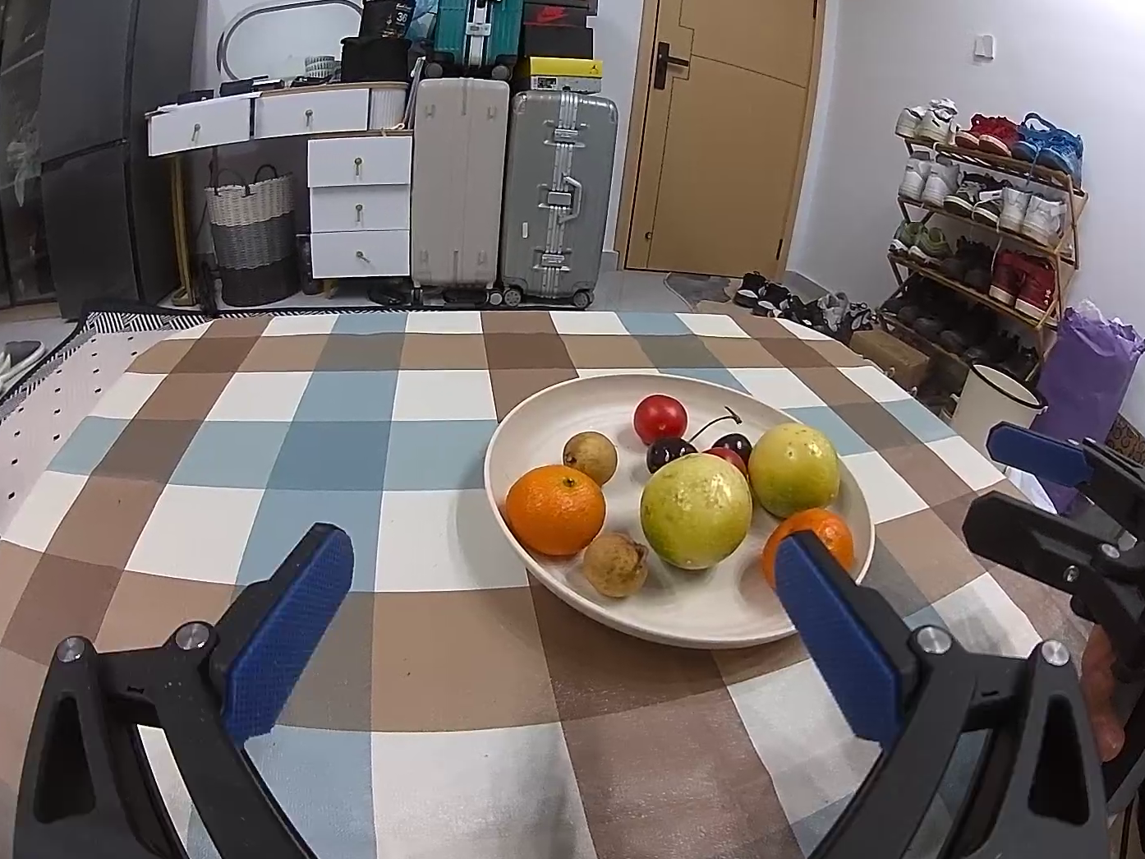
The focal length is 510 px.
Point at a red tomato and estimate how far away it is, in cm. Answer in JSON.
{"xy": [659, 417], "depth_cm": 33.0}
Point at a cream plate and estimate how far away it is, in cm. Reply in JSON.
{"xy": [728, 603], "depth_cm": 23.2}
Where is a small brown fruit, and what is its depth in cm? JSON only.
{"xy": [614, 562], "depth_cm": 21.8}
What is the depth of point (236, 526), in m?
0.231
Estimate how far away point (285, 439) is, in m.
0.306
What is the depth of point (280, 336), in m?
0.434
